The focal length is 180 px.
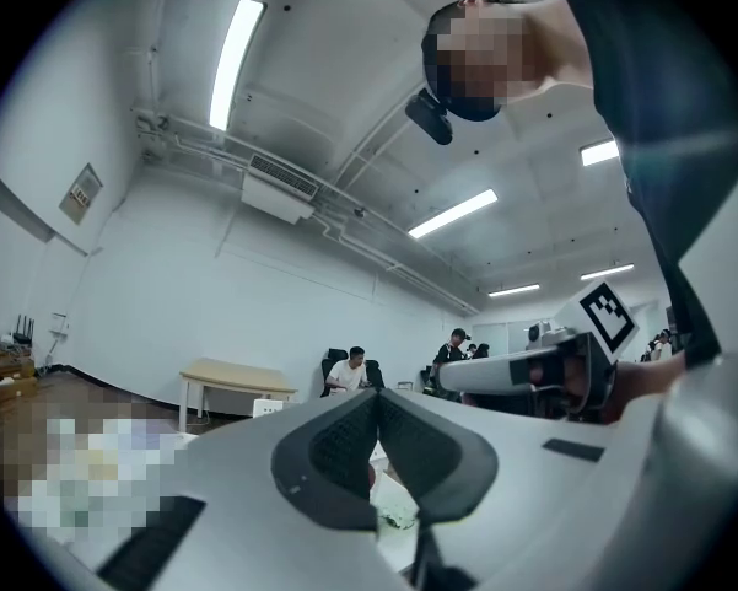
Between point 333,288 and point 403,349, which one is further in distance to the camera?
point 403,349

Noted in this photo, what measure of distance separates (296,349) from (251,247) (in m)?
1.613

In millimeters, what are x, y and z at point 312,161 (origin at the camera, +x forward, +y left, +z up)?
(2208, 785, 1860)

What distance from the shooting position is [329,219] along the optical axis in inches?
100.02

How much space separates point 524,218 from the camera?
8.747ft

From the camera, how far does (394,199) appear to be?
2.961m

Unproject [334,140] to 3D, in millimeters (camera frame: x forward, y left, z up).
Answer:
(1688, 381, 1702)

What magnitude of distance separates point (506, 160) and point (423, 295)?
10.811 feet

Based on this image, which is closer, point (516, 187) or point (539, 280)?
point (516, 187)

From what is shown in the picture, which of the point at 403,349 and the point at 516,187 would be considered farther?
the point at 403,349

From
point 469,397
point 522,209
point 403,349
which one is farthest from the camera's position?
point 403,349

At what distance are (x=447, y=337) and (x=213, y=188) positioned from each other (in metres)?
6.040

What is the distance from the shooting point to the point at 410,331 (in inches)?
157.70

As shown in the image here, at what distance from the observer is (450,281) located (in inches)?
192.63

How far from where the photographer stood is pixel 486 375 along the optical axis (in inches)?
4.83

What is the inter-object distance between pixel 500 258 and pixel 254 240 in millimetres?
5186

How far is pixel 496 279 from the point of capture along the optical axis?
4.894 m

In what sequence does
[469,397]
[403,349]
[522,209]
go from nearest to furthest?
1. [469,397]
2. [522,209]
3. [403,349]

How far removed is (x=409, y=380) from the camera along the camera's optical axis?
3737 mm

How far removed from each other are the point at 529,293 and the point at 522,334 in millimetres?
1199

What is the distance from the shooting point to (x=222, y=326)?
6.571 ft

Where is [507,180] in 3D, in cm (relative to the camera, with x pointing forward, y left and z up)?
(210.9, -204.3, 172.8)

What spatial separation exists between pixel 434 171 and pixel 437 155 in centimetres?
26.5
